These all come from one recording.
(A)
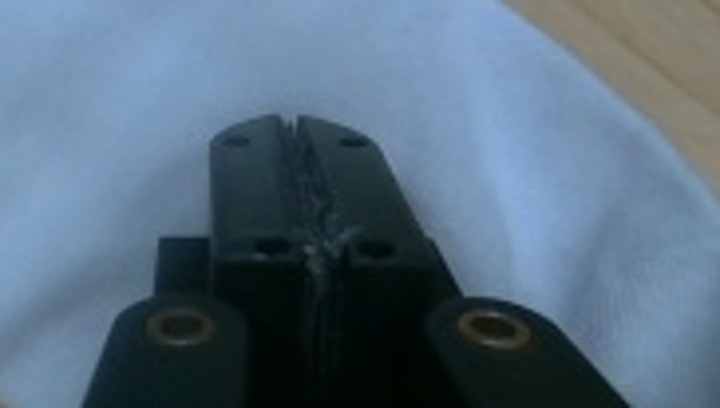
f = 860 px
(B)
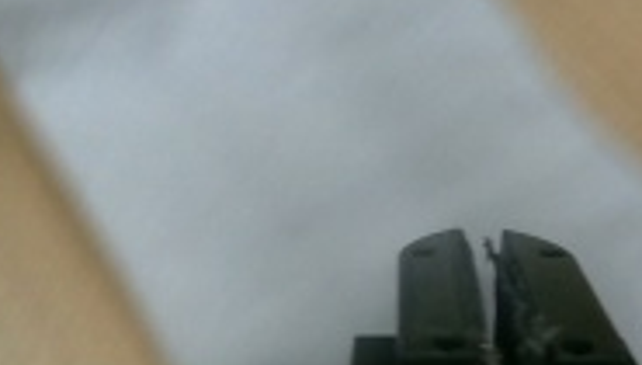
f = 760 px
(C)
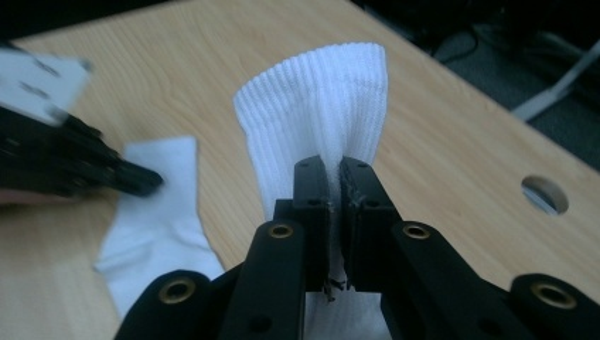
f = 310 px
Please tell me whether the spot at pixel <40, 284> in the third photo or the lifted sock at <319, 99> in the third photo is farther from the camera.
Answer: The spot at pixel <40, 284> in the third photo.
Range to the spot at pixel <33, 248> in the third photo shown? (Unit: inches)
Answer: Roughly 10.1 in.
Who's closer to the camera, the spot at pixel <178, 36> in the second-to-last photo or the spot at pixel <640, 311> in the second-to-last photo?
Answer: The spot at pixel <640, 311> in the second-to-last photo.
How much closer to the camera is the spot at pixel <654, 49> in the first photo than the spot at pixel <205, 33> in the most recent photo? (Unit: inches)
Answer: 12.4 in.
